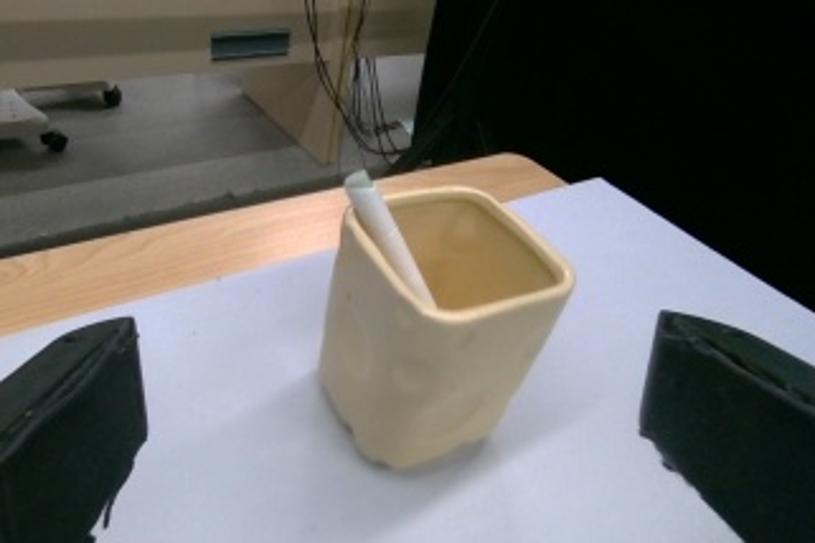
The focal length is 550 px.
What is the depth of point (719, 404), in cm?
7.4
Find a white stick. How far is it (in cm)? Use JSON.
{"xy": [387, 237], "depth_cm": 23.4}
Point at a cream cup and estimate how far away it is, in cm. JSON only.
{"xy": [440, 336], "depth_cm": 20.0}
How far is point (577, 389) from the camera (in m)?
0.33
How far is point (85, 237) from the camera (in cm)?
135.1
